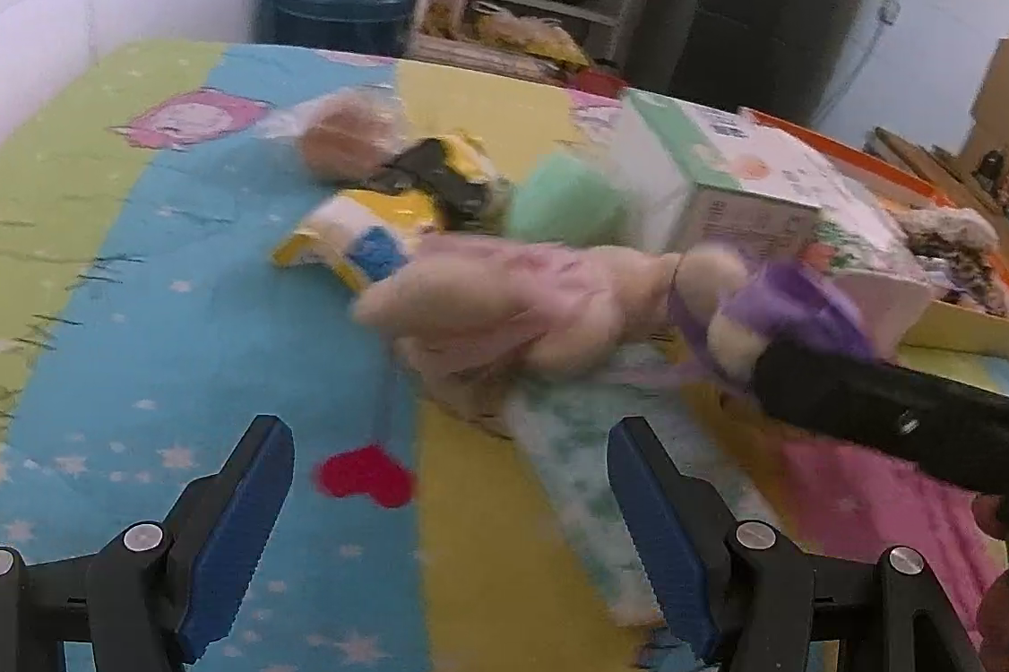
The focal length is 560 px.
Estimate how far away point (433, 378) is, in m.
0.173
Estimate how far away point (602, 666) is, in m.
0.115
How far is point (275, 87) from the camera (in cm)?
32.6
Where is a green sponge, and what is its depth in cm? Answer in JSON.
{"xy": [566, 202], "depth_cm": 21.5}
